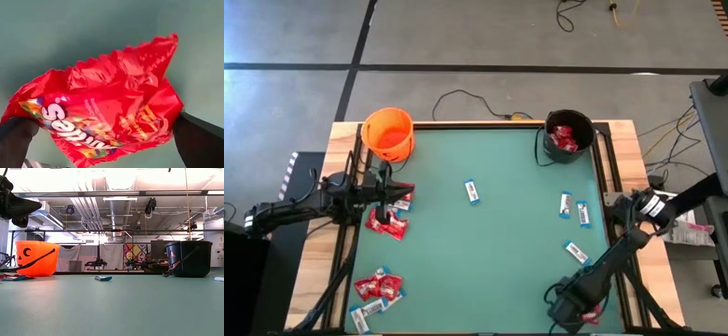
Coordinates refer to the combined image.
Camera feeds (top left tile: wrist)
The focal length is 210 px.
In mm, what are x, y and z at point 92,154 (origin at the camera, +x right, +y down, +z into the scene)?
(-10, 36, 106)

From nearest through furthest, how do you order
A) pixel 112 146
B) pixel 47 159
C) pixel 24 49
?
pixel 24 49, pixel 112 146, pixel 47 159

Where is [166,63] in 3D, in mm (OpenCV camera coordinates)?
(19, -7, 78)

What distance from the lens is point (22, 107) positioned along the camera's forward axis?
85 millimetres

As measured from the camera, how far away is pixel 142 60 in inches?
3.05

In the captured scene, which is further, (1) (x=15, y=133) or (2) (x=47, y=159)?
(2) (x=47, y=159)

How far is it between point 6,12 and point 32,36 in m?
0.01

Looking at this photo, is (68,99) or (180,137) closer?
(68,99)

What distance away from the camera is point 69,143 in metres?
0.10

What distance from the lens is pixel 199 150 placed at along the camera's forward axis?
0.296 ft

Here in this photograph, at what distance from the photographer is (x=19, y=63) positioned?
0.273ft

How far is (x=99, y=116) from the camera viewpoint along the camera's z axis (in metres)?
0.09

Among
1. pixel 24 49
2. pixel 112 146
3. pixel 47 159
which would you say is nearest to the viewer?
pixel 24 49

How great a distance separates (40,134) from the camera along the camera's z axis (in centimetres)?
11.9

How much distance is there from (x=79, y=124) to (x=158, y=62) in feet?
0.13

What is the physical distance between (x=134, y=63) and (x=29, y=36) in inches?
1.57

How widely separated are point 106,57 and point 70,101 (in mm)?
22

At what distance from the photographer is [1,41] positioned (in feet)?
0.24

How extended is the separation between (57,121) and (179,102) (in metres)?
0.05

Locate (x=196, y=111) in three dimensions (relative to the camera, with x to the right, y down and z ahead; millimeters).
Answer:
(46, 15, 123)

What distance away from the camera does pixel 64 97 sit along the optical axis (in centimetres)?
8.1

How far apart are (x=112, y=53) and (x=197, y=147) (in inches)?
2.08

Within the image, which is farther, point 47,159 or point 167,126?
point 47,159
